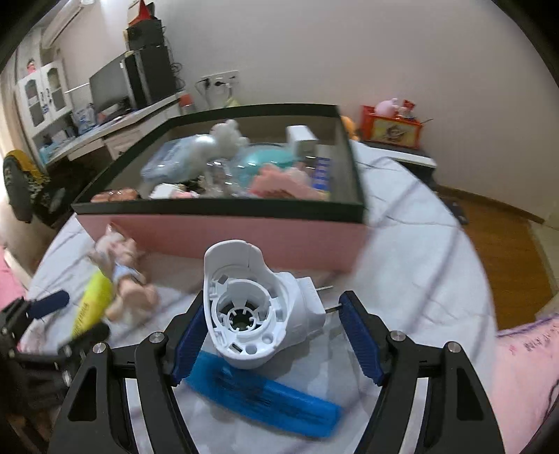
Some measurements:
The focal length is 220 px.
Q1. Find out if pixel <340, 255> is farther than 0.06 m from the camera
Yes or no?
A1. Yes

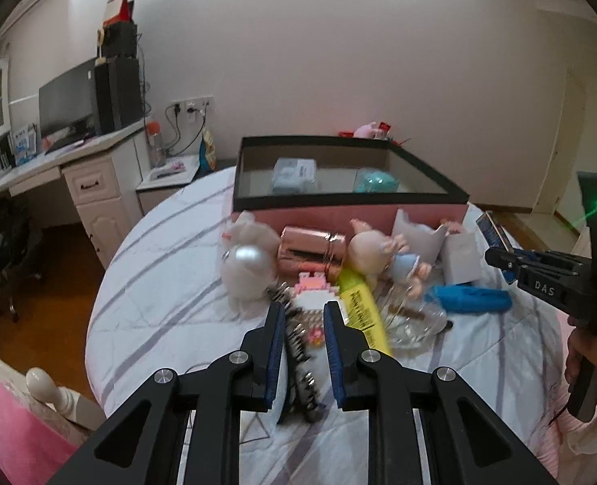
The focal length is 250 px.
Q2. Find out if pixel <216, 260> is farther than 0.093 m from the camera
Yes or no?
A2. Yes

